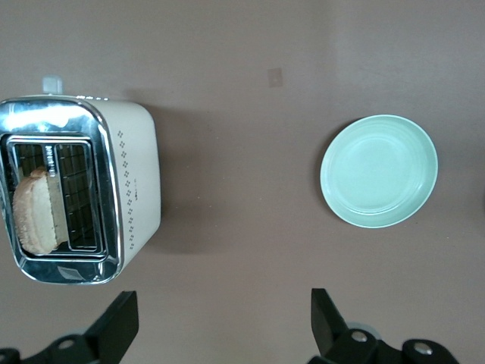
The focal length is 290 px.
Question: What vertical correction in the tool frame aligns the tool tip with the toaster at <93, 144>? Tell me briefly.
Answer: 94 mm up in the wrist view.

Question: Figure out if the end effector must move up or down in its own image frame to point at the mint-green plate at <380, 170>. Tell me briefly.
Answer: Up, in its own frame.

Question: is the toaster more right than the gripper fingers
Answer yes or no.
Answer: no

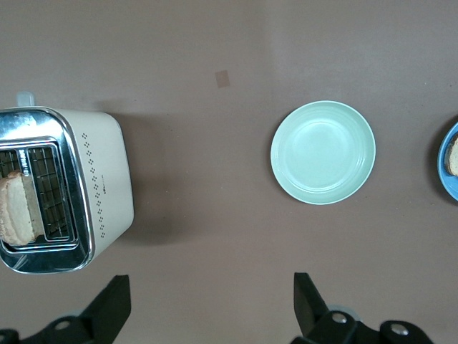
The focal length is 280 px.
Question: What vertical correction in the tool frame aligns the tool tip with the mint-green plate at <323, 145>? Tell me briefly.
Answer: 87 mm up in the wrist view.

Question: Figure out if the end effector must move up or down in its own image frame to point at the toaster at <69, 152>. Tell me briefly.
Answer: Up, in its own frame.

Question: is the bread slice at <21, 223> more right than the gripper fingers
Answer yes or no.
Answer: no

